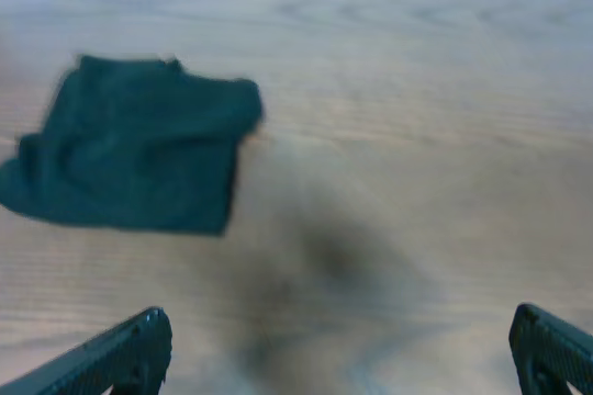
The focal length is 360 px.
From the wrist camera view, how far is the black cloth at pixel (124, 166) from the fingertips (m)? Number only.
0.260
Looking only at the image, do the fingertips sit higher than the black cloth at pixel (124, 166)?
no
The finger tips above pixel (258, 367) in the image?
yes
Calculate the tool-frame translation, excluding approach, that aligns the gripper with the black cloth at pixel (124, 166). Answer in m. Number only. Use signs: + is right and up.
-0.168, -0.030
